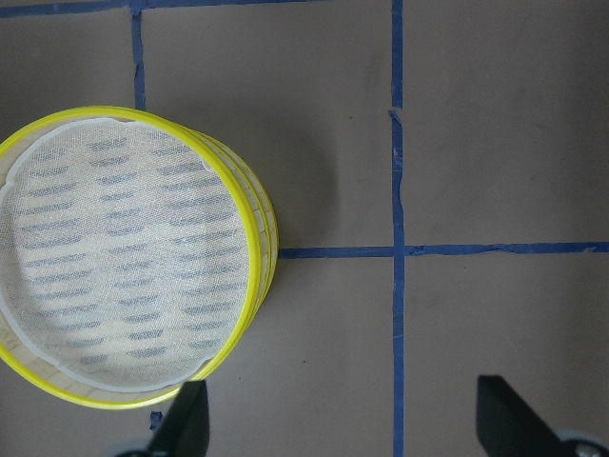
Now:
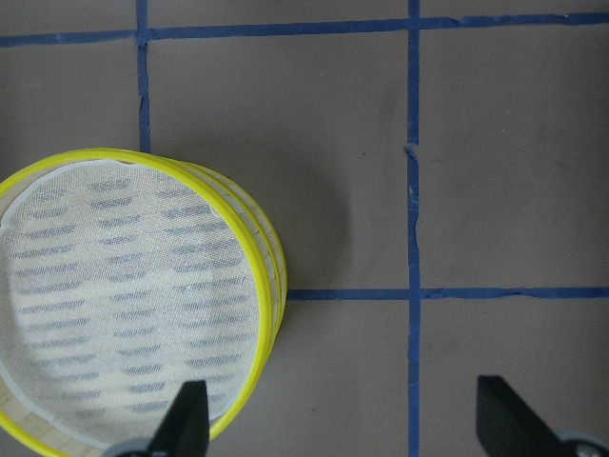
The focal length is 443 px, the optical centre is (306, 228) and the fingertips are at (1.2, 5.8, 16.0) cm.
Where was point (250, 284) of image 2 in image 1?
[241, 236]
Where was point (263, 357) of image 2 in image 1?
[252, 304]
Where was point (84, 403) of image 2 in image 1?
[87, 350]
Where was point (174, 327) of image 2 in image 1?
[171, 278]
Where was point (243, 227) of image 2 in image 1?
[234, 181]
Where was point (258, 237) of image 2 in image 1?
[249, 192]
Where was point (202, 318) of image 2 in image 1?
[197, 269]
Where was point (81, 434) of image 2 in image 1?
[85, 378]
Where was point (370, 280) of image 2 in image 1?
[357, 238]
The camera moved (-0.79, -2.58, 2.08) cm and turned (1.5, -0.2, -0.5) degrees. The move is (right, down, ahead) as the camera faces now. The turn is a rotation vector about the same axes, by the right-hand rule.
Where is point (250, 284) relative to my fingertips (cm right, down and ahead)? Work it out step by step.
Same point in image 1: (241, 236)
Lens distortion: small
Without the rotation = (241, 236) rotated by (-1.5, 0.2, 0.5) degrees = (242, 247)
Disparity in y = 247 - 284 = -37 px
Pixels from centre = 247 - 228 = 19 px
Depth = (focal length * move down - pixels from centre * move ahead) / disparity = (443 * (-2.58) - 19 * 2.08) / (-37) = (-1142.94 - 39.52) / (-37) = -1182.46 / (-37) = 32.0 cm
Right of the camera = (x - centre x) * depth / focal length = (250 - 306) * 32.0 / 443 = -4.0 cm
Down from the camera = (y - centre y) * depth / focal length = (284 - 228) * 32.0 / 443 = 4.0 cm
Offset = (right, down, depth) - fingertips = (-4.0, 4.0, 32.0) - (1.2, 5.8, 16.0) = (-5.2, -1.8, 16.0) cm
Would the fingertips close on that exact spot? no
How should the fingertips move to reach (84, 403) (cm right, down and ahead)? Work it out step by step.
Same point in image 1: (87, 350)
Lens distortion: small
Without the rotation = (87, 350) rotated by (-1.5, 0.2, 0.5) degrees = (86, 360)
Disparity in y = 360 - 403 = -43 px
Pixels from centre = 360 - 228 = 132 px
Depth = (focal length * move down - pixels from centre * move ahead) / disparity = (443 * (-2.58) - 132 * 2.08) / (-43) = (-1142.94 - 274.56) / (-43) = -1417.5 / (-43) = 33.0 cm
Right of the camera = (x - centre x) * depth / focal length = (84 - 306) * 33.0 / 443 = -16.5 cm
Down from the camera = (y - centre y) * depth / focal length = (403 - 228) * 33.0 / 443 = 13.0 cm
Offset = (right, down, depth) - fingertips = (-16.5, 13.0, 33.0) - (1.2, 5.8, 16.0) = (-17.7, 7.2, 17.0) cm
Would the fingertips close on that exact spot? no
